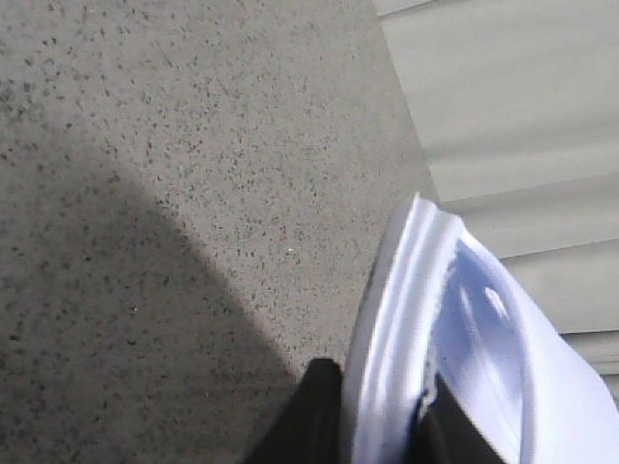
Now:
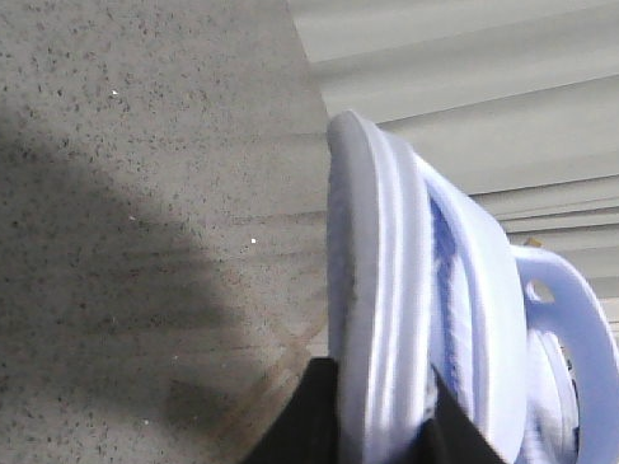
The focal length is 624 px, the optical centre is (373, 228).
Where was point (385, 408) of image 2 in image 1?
moved
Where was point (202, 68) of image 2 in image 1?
[355, 219]
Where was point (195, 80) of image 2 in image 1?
[349, 231]
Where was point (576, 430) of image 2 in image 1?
out of view
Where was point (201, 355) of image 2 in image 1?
out of view
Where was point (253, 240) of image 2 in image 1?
hidden
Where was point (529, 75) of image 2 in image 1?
out of view
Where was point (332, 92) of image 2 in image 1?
hidden
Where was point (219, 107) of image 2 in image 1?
[366, 252]
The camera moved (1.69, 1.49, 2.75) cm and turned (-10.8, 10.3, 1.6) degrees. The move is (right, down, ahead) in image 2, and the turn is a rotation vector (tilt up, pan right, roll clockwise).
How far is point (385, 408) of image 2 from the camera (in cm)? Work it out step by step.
In image 1: it moved, so can't triangulate
Depth ~ 8.9 cm
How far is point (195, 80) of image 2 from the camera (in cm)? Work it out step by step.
In image 1: (349, 231)
Lens distortion: small
Corrected for the turn = (349, 231) rotated by (10.8, -10.3, -1.6) degrees = (231, 113)
Shift in x = 231 - 195 = 36 px
Pixels from centre = 231 - 373 = -142 px
Depth = (focal length * move right - pixels from centre * move ahead) / shift = (624 * 1.69 - (-142) * 2.75) / 36 = (1054.56 - (-390.5)) / 36 = 1445.06 / 36 = 40.1 cm
